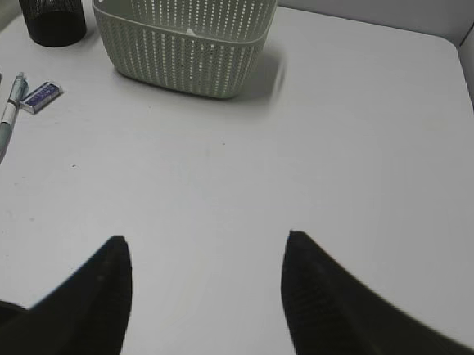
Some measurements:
Which is nearer the fingertip pads, the eraser at column 41, row 97 or the basket at column 188, row 37? Use a full sentence.

Between the eraser at column 41, row 97 and the basket at column 188, row 37, my fingertips are closest to the basket.

